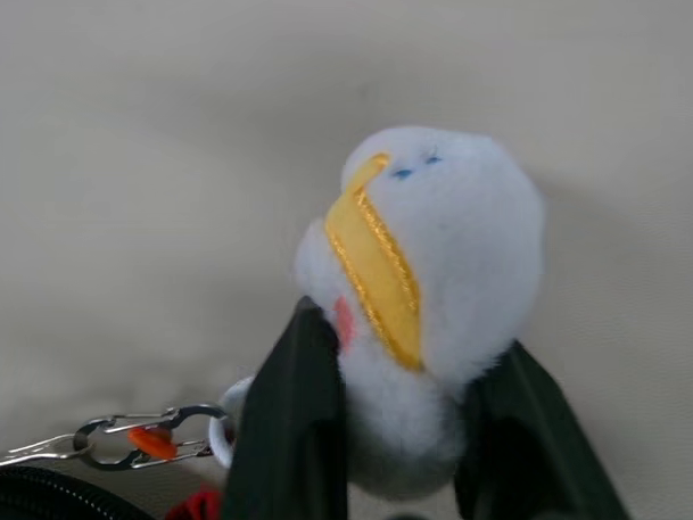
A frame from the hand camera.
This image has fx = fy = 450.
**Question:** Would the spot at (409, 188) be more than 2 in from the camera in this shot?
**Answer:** Yes.

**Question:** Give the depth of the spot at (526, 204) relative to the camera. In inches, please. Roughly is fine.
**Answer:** ~3 in.

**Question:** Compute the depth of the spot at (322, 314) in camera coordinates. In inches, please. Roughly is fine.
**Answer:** ~3 in.

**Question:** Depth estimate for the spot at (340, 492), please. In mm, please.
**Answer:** ~62 mm.

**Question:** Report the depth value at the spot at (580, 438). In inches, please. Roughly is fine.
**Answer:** ~2 in.

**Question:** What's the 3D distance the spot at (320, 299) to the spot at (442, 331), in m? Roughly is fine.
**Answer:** ~0.02 m.

